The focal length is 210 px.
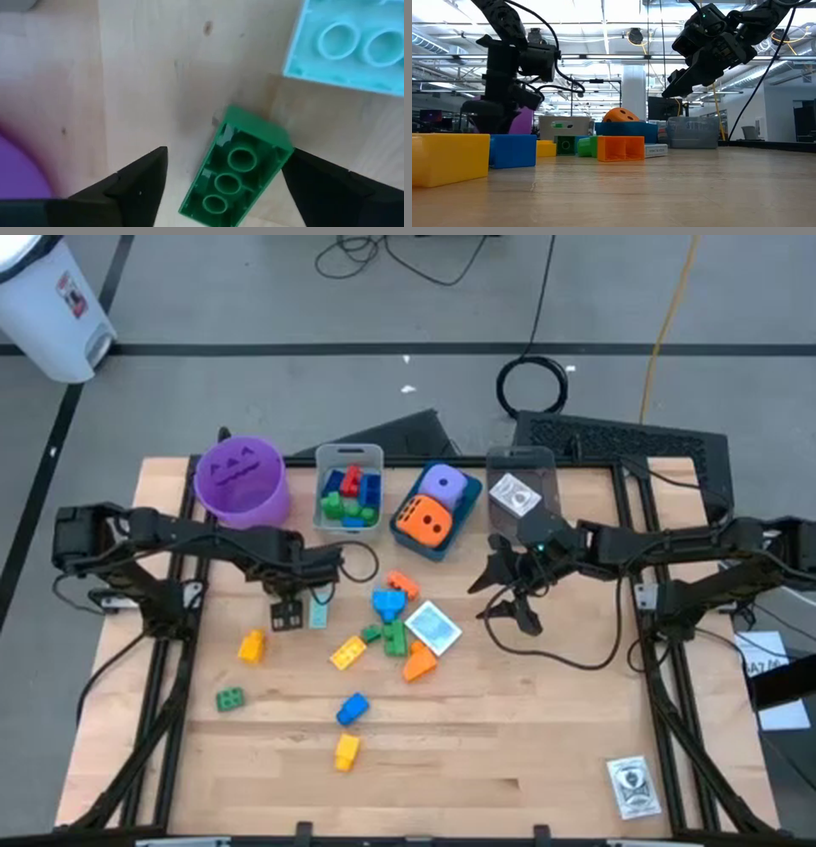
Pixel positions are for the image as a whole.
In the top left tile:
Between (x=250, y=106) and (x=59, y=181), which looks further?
(x=59, y=181)

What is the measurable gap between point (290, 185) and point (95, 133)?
0.381ft

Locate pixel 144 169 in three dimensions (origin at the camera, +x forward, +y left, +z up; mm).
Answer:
(78, 21, -21)

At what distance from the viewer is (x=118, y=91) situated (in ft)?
0.375

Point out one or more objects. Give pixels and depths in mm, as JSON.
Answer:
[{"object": "pale turquoise brick", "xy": [346, 43], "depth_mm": 73}, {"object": "small green three-stud brick", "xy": [237, 168], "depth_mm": 93}]

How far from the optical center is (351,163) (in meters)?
0.104

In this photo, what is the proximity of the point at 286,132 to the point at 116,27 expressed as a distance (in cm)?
9.7

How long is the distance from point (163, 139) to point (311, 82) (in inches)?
3.23

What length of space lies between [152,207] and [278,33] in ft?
0.290

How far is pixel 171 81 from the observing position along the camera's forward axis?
4.16 inches

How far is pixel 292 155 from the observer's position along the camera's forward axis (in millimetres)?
92

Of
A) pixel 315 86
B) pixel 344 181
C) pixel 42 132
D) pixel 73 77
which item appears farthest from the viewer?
pixel 42 132

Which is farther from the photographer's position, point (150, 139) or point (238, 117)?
point (150, 139)

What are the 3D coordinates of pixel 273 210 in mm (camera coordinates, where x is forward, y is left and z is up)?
(127, -44, -60)

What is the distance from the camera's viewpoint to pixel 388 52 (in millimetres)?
72

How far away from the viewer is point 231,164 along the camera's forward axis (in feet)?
0.303

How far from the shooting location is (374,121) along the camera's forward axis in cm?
9.3

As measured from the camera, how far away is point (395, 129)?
9.3 centimetres
